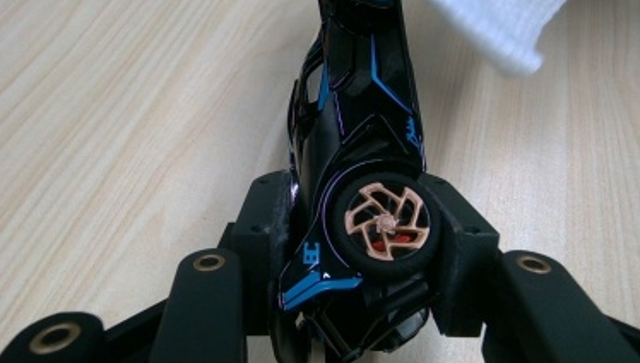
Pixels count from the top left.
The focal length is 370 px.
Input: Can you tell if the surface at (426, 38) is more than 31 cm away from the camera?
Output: No.
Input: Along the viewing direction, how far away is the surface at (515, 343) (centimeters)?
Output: It's roughly 6.3 cm from the lens.
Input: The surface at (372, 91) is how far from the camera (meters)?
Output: Roughly 0.091 m.
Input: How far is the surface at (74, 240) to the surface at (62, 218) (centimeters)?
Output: Around 1.2 cm.
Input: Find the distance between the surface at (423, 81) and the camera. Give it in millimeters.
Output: It's about 177 mm away.
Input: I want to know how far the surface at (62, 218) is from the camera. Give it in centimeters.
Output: The surface at (62, 218) sits about 15.0 cm away.
